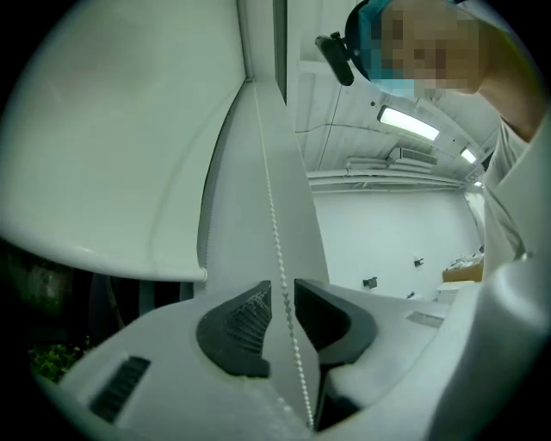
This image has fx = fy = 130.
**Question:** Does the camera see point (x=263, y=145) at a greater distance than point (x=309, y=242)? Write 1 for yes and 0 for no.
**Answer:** 1

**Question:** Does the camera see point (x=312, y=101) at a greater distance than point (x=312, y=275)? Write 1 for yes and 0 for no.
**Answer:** 1

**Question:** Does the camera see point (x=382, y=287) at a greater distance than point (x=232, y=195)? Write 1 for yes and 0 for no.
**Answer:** 1

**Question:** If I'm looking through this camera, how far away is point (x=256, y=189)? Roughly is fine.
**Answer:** ~253 mm

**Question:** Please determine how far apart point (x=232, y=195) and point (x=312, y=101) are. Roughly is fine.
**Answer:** ~1425 mm

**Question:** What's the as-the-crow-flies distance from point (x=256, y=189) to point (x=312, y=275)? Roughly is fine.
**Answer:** ~188 mm

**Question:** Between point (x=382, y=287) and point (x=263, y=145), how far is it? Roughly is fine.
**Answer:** ~2114 mm

